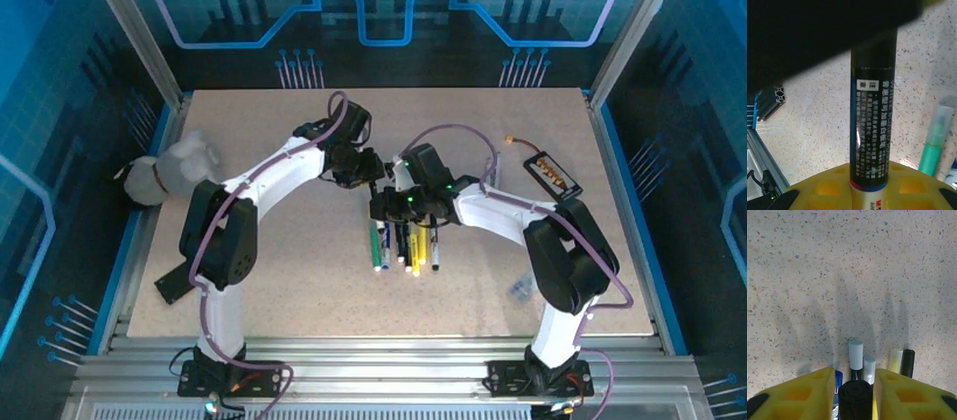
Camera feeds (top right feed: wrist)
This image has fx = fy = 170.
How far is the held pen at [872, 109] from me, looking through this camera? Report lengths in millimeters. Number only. 58
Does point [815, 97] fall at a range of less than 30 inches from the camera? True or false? true
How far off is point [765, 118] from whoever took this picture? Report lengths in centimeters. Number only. 48.1
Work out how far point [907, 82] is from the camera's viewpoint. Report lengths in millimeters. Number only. 172
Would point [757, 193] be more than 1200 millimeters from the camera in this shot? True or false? false
